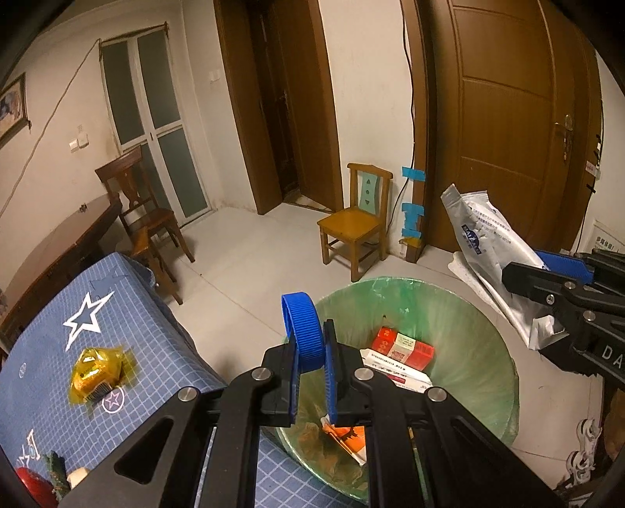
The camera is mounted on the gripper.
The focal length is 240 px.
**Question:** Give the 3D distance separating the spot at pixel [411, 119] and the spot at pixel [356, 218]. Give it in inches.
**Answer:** 22.2

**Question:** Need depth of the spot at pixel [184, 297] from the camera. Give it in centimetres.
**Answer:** 130.8

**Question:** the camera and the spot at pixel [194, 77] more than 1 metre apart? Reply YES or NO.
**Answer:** YES

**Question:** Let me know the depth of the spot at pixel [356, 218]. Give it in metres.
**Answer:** 1.191

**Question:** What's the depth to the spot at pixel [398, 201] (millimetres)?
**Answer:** 1105

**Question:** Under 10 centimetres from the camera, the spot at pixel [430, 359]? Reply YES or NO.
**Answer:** NO

